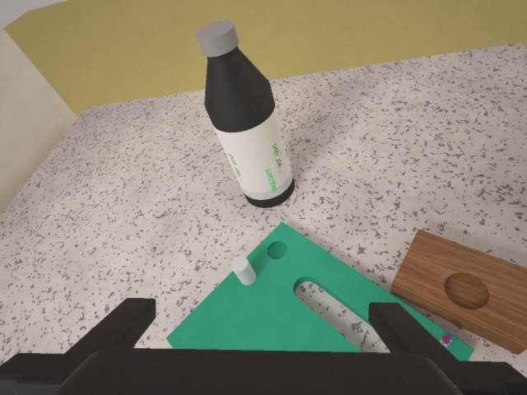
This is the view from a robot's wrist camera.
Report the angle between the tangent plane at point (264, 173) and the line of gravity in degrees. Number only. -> 0
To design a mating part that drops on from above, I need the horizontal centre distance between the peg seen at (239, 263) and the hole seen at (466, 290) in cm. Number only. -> 17.3
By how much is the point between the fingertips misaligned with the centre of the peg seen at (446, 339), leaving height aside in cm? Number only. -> 10.1
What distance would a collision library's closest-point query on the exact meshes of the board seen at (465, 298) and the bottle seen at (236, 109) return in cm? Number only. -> 13.4
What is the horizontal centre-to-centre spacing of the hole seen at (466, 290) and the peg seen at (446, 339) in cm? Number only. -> 4.1
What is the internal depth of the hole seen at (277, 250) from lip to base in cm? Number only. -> 0.5
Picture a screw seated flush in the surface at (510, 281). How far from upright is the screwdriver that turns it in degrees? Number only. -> 0
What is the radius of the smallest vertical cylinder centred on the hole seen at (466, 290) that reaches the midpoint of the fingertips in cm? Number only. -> 13.3
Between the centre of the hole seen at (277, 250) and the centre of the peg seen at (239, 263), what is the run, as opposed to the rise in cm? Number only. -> 3.8
